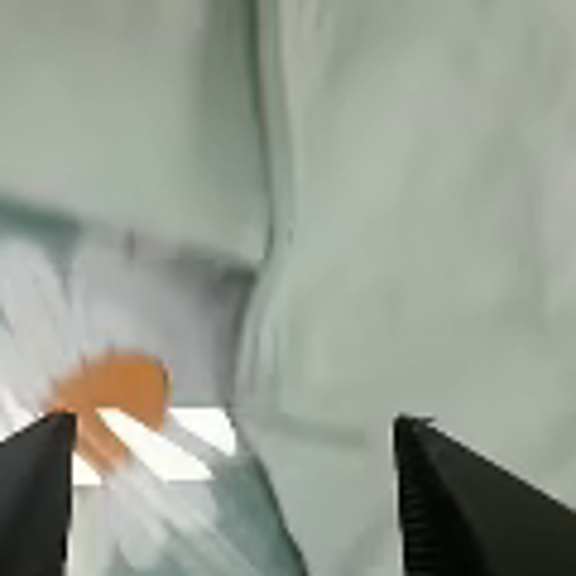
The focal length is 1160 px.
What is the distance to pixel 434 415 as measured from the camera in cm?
38.1

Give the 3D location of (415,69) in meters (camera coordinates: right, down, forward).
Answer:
(0.034, -0.059, 0.309)

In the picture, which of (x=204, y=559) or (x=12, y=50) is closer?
(x=12, y=50)

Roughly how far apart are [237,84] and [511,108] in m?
0.103

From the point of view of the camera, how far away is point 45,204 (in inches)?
9.77

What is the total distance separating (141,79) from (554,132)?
156 mm

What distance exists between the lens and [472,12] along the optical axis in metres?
0.314

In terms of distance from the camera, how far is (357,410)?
35.1 centimetres

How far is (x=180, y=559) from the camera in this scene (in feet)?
1.065

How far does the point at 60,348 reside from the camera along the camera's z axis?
266mm

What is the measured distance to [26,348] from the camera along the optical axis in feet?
0.851

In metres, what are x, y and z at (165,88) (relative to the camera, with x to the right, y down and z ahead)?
(-0.028, -0.045, 0.259)

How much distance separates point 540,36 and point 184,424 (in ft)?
0.498

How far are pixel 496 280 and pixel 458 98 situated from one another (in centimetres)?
7.2

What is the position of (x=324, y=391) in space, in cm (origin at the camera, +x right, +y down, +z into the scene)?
(1.0, 3.0, 33.7)

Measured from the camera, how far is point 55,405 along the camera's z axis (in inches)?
10.68

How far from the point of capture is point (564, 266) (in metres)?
0.394

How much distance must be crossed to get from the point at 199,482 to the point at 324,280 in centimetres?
6.5

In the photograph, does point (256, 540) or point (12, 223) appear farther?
point (256, 540)

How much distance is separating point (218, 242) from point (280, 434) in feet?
0.232

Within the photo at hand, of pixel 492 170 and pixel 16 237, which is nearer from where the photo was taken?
pixel 16 237
